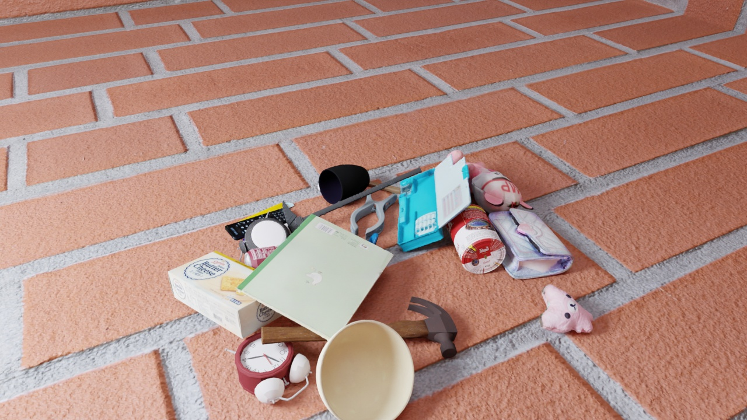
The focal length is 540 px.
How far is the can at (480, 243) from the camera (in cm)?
106.2
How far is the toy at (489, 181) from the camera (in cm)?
120.5
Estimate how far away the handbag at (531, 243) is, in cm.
107.7
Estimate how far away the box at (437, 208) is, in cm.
113.8
